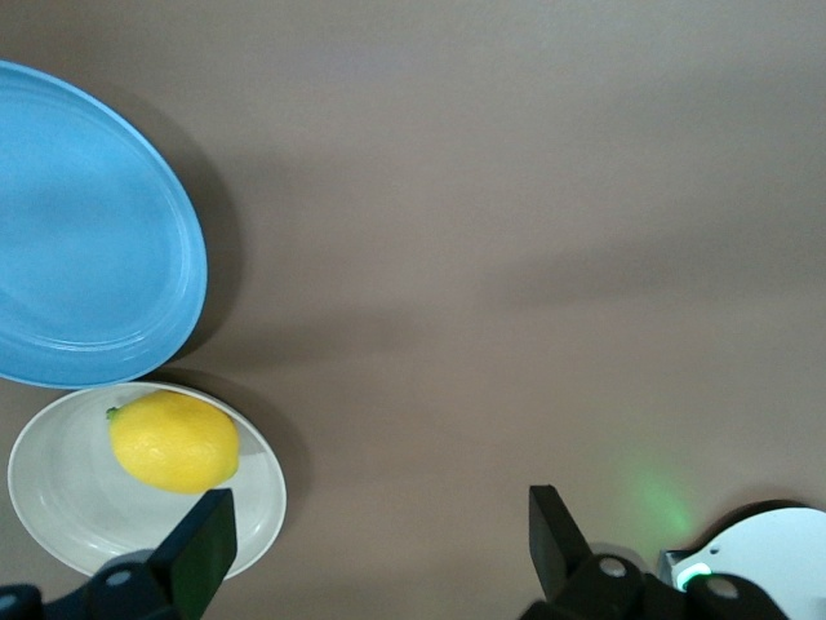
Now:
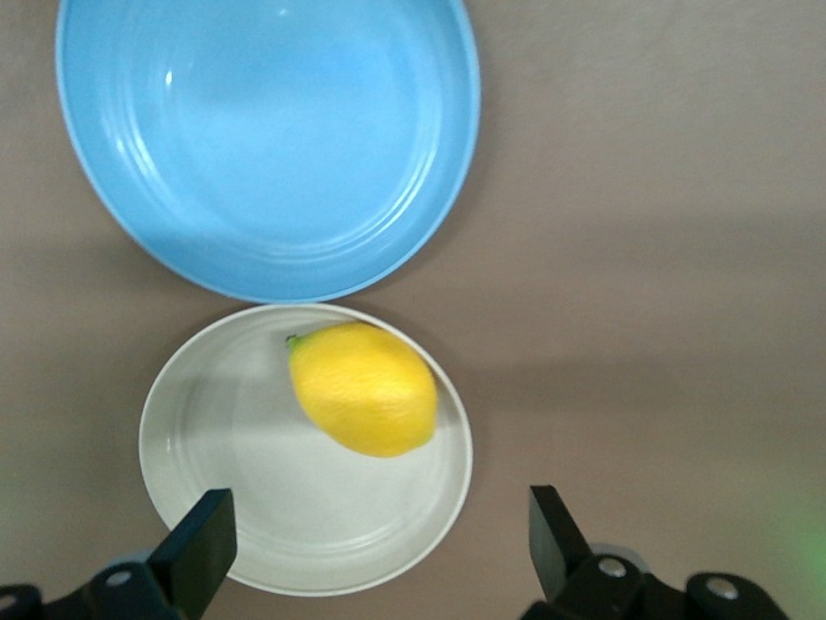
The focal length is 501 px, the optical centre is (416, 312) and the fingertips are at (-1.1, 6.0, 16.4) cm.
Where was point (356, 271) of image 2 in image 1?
[155, 350]
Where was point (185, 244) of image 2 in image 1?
[3, 351]
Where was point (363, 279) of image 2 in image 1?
[161, 356]
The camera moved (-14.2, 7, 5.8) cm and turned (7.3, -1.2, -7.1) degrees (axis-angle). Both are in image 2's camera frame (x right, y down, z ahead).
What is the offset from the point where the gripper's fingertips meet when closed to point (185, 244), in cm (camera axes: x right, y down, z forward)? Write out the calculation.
Match in image 1: (3, 351)
Lens distortion: small
Corrected for the turn = (3, 351) rotated by (-7.3, 1.2, 7.1) degrees = (10, 364)
Parallax in x = 10 - 185 = -175 px
Pixels from centre = 10 - 416 = -406 px
Depth = (focal length * move right - pixels from centre * move ahead) / parallax = (501 * (-14.2) - (-406) * 5.8) / (-175) = (-7114.2 - (-2354.8)) / (-175) = -4759.4 / (-175) = 27.2 cm
Right of the camera = (x - centre x) * depth / focal length = (185 - 416) * 27.2 / 501 = -12.5 cm
Down from the camera = (y - centre y) * depth / focal length = (244 - 312) * 27.2 / 501 = -3.7 cm
Offset = (right, down, depth) - fingertips = (-12.5, -3.7, 27.2) - (-1.1, 6.0, 16.4) = (-11.4, -9.7, 10.8) cm
Between the fingers? no
